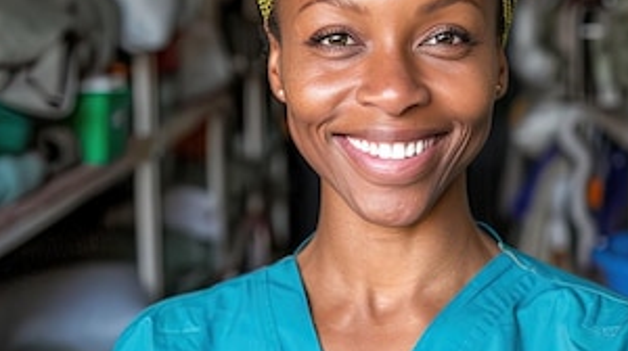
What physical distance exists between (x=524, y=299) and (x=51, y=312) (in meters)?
1.61

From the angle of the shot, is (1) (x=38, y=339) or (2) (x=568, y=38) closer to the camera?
(1) (x=38, y=339)

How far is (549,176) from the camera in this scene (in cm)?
367

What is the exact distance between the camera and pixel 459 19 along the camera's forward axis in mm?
883

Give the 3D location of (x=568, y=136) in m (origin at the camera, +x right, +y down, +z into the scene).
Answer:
(0.78, -0.12, 3.45)

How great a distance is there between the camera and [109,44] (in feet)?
6.86

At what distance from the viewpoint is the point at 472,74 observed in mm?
892

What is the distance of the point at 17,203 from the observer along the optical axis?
1826 millimetres

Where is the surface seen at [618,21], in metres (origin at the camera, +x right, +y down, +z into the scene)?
(0.73, -0.37, 2.67)

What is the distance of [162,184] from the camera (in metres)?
3.31

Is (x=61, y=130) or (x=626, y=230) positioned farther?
(x=626, y=230)

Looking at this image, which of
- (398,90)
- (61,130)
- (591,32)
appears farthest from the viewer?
(591,32)

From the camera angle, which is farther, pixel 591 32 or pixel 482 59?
pixel 591 32

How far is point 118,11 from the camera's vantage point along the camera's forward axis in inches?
85.9

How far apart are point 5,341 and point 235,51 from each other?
1.94 meters

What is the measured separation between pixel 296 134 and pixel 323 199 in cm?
7

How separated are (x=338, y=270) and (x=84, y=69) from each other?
1.15 m

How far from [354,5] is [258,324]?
29 cm

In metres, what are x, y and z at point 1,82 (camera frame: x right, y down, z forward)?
(-0.47, -0.14, 1.73)

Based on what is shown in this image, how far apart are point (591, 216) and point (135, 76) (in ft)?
4.83

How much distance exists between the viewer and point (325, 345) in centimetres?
96

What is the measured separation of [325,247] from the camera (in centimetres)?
101

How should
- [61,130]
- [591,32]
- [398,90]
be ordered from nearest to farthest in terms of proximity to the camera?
1. [398,90]
2. [61,130]
3. [591,32]
